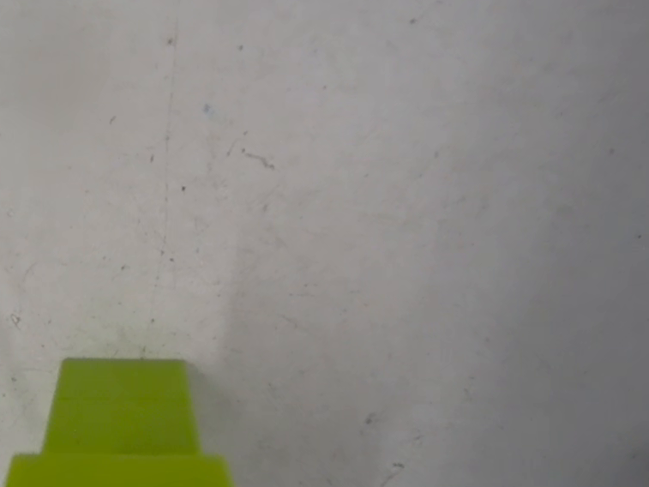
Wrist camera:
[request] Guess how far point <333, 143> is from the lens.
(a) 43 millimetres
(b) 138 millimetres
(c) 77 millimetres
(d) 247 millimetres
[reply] (b)
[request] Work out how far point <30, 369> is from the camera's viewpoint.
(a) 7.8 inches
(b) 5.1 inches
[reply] (b)
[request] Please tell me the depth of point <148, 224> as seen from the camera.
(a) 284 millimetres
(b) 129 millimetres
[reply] (b)
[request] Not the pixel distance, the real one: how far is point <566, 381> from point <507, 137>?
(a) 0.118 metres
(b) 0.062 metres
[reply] (b)
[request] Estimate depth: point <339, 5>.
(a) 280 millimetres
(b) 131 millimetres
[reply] (b)
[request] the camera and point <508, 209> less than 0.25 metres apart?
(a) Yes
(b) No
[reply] (a)
